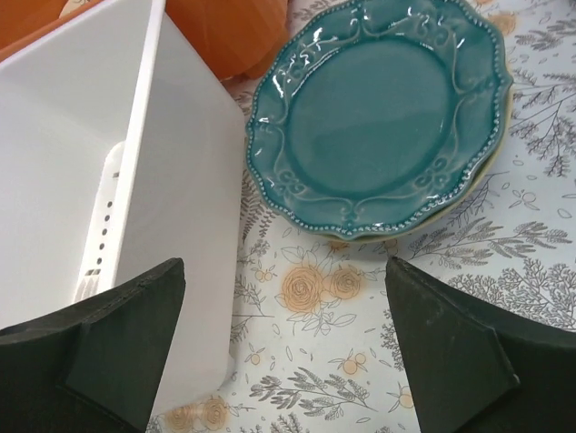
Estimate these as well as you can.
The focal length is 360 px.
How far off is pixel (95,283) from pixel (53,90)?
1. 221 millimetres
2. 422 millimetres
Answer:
1. 221 millimetres
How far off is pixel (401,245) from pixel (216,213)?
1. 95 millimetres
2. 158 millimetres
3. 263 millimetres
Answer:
2. 158 millimetres
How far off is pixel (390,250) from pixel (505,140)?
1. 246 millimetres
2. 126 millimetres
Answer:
2. 126 millimetres
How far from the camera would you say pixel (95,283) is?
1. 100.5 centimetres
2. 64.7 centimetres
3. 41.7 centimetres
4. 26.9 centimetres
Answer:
3. 41.7 centimetres
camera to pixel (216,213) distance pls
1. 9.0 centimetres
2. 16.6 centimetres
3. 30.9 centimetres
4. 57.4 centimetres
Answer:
3. 30.9 centimetres
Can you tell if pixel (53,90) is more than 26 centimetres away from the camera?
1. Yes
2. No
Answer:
1. Yes
